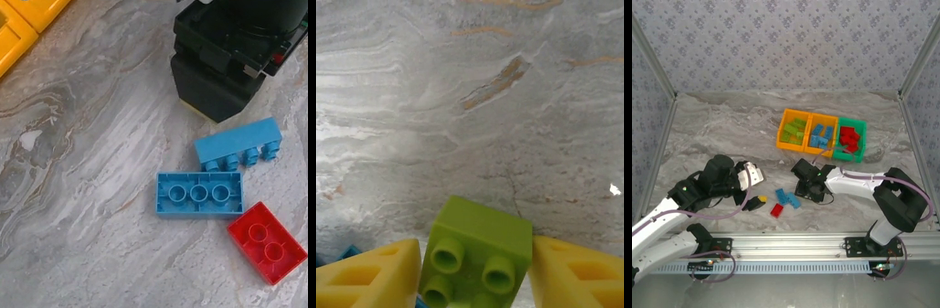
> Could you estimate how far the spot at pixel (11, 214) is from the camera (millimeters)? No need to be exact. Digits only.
305
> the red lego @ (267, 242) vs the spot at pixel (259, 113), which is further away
spot at pixel (259, 113)
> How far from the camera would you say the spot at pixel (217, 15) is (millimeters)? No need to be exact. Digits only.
216
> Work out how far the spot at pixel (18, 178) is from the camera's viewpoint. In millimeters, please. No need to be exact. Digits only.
316
